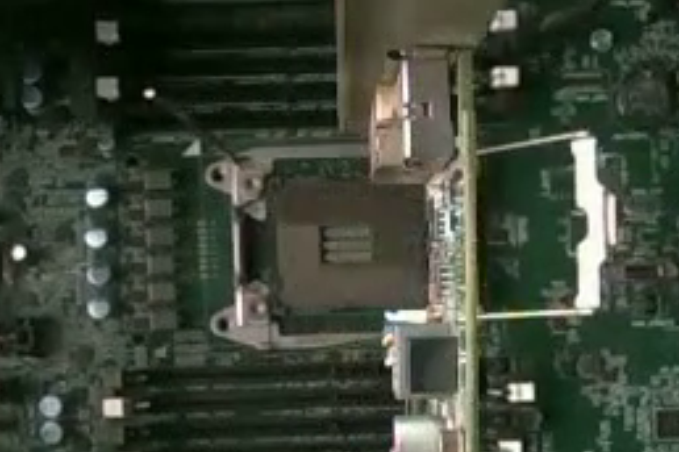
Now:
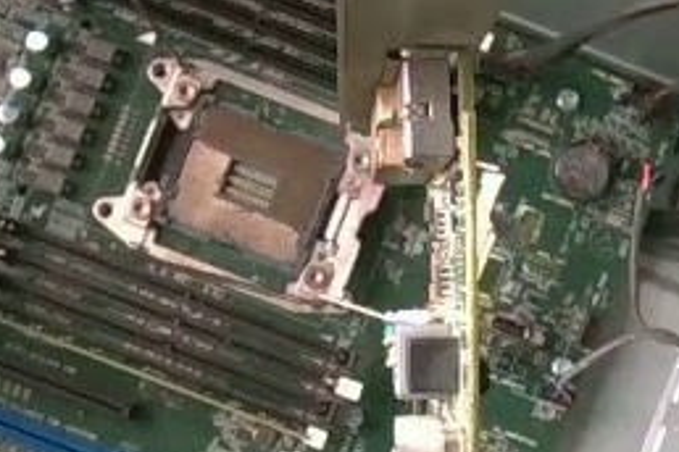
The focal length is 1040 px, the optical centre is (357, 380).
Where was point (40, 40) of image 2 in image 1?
[99, 195]
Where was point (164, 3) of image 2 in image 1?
[194, 111]
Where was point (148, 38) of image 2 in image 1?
[194, 149]
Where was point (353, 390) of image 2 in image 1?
[526, 391]
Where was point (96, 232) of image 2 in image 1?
[223, 348]
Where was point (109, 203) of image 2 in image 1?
[224, 316]
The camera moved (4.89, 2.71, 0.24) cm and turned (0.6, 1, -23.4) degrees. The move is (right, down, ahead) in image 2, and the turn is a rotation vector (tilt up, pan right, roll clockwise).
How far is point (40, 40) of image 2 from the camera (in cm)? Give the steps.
Match in image 1: (99, 195)
Lens distortion: small
Corrected for the turn = (99, 195) rotated by (-0.6, -1, 23.4) degrees = (174, 114)
Disparity in x = 174 - 40 = 134 px
Pixels from centre = 174 - 357 = -183 px
Depth = (focal length * move right - pixels from centre * move ahead) / disparity = (1040 * 4.89 - (-183) * 0.24) / 134 = (5085.6 - (-43.92)) / 134 = 5129.52 / 134 = 38.3 cm
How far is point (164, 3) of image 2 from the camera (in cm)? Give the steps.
Match in image 1: (194, 111)
Lens distortion: small
Corrected for the turn = (194, 111) rotated by (-0.6, -1, 23.4) degrees = (294, 76)
Disparity in x = 294 - 164 = 130 px
Pixels from centre = 294 - 357 = -63 px
Depth = (focal length * move right - pixels from centre * move ahead) / disparity = (1040 * 4.89 - (-63) * 0.24) / 130 = (5085.6 - (-15.12)) / 130 = 5100.72 / 130 = 39.2 cm
